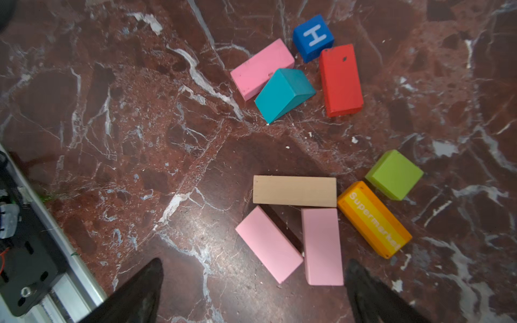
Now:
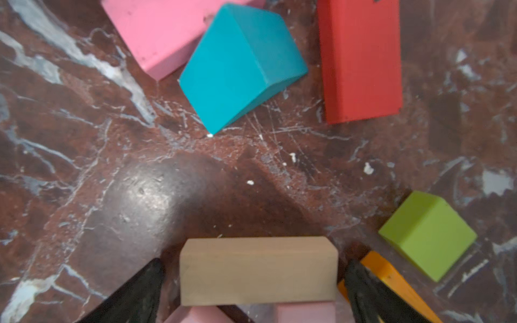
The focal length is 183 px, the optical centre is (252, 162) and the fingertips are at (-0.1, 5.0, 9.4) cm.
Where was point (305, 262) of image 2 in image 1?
[317, 183]
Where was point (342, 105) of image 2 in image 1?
[331, 105]
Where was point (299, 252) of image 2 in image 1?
[314, 178]
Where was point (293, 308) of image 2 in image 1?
[311, 209]
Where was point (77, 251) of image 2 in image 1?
[201, 180]
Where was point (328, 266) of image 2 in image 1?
[331, 187]
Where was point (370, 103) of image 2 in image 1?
[346, 103]
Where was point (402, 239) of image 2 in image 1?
[373, 173]
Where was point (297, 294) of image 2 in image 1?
[314, 201]
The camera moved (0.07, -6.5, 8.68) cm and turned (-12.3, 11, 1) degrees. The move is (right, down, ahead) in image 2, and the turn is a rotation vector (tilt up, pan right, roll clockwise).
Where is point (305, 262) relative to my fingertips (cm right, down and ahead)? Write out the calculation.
Same point in image 1: (317, 183)
Lens distortion: small
Corrected for the turn = (317, 183) rotated by (12.3, -11, -1) degrees = (279, 143)
Parallax in y = 143 − 262 = -119 px
Pixels from centre = 143 − 162 = -19 px
Depth = (focal length × move down − pixels from centre × move ahead) / parallax = (183 × (-6.5) − (-19) × 8.68) / (-119) = (-1189.5 − (-164.92)) / (-119) = -1024.58 / (-119) = 8.6 cm
Right of the camera ≈ 2.5 cm
Down from the camera ≈ 4.4 cm
Offset = (right, down, depth) − fingertips = (2.5, 4.4, 8.6) − (-0.1, 5.0, 9.4) = (2.6, -0.6, -0.8) cm
Is that point where the fingertips would close? maybe
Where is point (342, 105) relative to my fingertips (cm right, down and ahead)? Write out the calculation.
Same point in image 1: (331, 105)
Lens distortion: small
Corrected for the turn = (331, 105) rotated by (12.3, -11, -1) degrees = (296, 62)
Parallax in x = 296 − 342 = -46 px
Pixels from centre = 296 − 252 = 44 px
Depth = (focal length × move right − pixels from centre × move ahead) / parallax = (183 × 0.07 − 44 × 8.68) / (-46) = (12.81 − 381.92) / (-46) = -369.11 / (-46) = 8.0 cm
Right of the camera ≈ 4.0 cm
Down from the camera ≈ -2.3 cm
Offset = (right, down, depth) − fingertips = (4.0, -2.3, 8.0) − (-0.1, 5.0, 9.4) = (4.1, -7.3, -1.4) cm
Is that point where the fingertips would close? no
